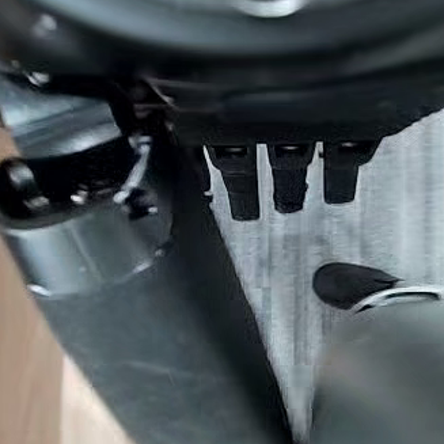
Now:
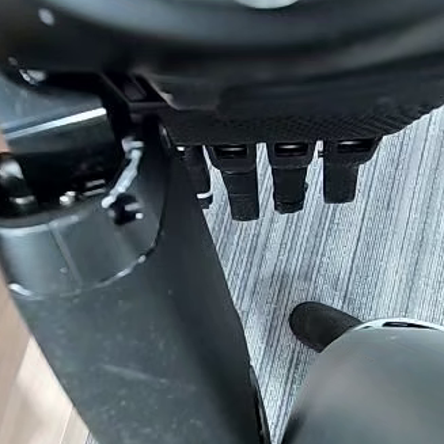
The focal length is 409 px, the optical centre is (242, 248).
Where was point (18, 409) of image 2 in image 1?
[72, 430]
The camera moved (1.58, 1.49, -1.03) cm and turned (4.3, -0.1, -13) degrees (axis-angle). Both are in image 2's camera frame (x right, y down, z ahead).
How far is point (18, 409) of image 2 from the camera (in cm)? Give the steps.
Same point in image 1: (72, 430)
Lens distortion: small
Corrected for the turn = (72, 430) rotated by (-4.3, 0.1, 13) degrees = (26, 423)
Parallax in y = 423 - 409 = 14 px
Pixels from centre = 423 - 248 = 175 px
Depth = (focal length · move down - pixels from centre · move ahead) / parallax = (409 · 1.49 - 175 · (-1.03)) / 14 = (609.41 - (-180.25)) / 14 = 789.66 / 14 = 56.4 cm
